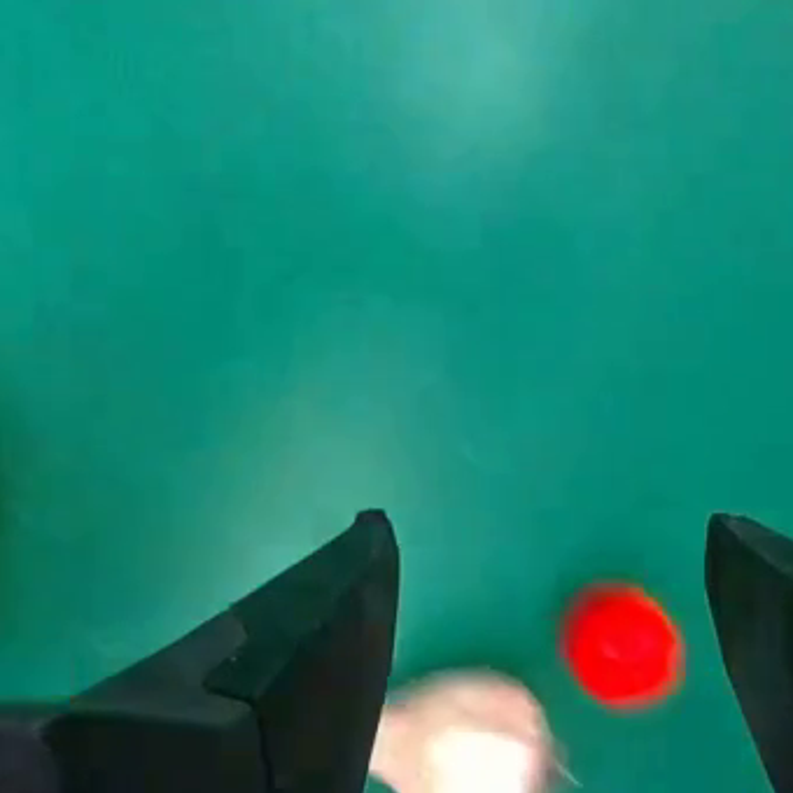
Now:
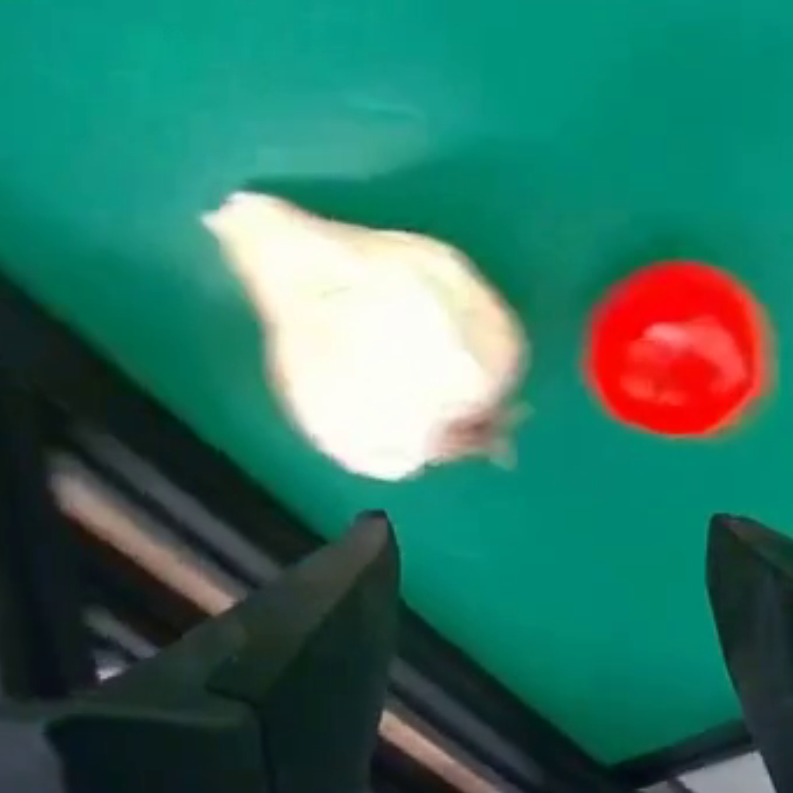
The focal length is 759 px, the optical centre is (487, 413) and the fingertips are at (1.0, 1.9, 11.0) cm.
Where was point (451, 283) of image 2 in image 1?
[478, 706]
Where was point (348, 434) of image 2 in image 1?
out of view
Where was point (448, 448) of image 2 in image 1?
out of view
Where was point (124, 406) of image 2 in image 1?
out of view
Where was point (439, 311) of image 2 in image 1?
[477, 728]
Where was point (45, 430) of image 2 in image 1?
out of view
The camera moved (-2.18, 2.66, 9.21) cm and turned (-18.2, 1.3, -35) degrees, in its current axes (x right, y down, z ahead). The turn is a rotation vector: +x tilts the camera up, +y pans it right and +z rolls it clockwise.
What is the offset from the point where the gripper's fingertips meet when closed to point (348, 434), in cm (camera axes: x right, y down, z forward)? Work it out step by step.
In image 1: out of view, so can't triangulate
Depth by eye ≈ 14.1 cm
Right of the camera = (x − centre x) × depth / focal length = (348 − 487) × 14.1 / 759 = -2.6 cm
Down from the camera = (y − centre y) × depth / focal length = (434 − 413) × 14.1 / 759 = 0.4 cm
From the fingertips = (right, down, depth) − fingertips = (-2.6, 0.4, 14.1) − (1.0, 1.9, 11.0) = (-3.6, -1.5, 3.1) cm
If I closed now, would that point be between the fingertips? no
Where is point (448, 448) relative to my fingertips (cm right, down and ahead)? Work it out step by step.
In image 1: out of view, so can't triangulate
Depth by eye ≈ 14.7 cm
Right of the camera = (x − centre x) × depth / focal length = (448 − 487) × 14.7 / 759 = -0.8 cm
Down from the camera = (y − centre y) × depth / focal length = (448 − 413) × 14.7 / 759 = 0.7 cm
From the fingertips = (right, down, depth) − fingertips = (-0.8, 0.7, 14.7) − (1.0, 1.9, 11.0) = (-1.8, -1.2, 3.7) cm
If I closed now, would that point be between the fingertips? no
